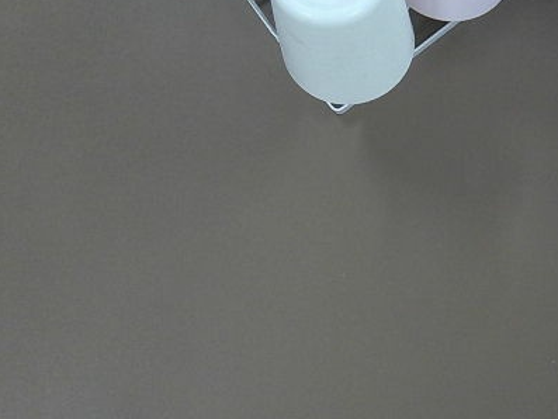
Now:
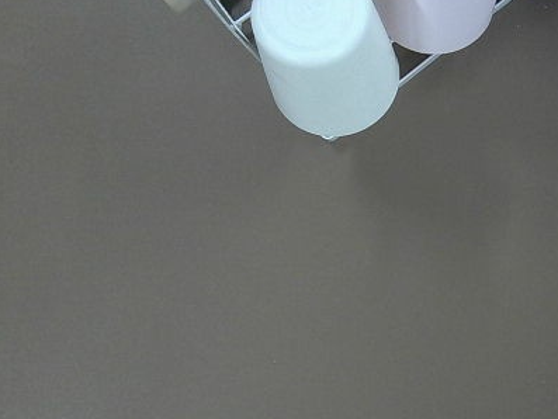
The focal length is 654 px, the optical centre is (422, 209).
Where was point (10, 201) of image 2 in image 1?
[8, 170]
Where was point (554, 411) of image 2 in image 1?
out of view
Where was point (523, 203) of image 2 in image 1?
[534, 179]
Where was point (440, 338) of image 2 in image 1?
[448, 315]
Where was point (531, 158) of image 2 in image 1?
[544, 134]
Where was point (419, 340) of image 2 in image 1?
[427, 318]
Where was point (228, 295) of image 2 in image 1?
[232, 270]
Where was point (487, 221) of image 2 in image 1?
[497, 197]
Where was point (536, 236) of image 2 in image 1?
[547, 214]
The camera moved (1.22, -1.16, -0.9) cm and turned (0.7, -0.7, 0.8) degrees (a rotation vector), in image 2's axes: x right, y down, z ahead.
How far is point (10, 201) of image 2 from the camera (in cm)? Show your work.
Same point in image 1: (8, 170)
Lens distortion: small
Without the rotation = (8, 170) rotated by (-0.7, 0.7, -0.8) degrees = (19, 184)
Shift in y = 184 - 201 = -17 px
Pixels from centre = 184 - 209 = -25 px
Depth = (focal length · move down - pixels from centre · move ahead) / shift = (654 · (-1.16) - (-25) · (-0.9)) / (-17) = (-758.64 - 22.5) / (-17) = -781.14 / (-17) = 45.9 cm
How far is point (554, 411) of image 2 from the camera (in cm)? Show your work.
Same point in image 1: out of view, so can't triangulate
Estimated depth ≈ 46.2 cm
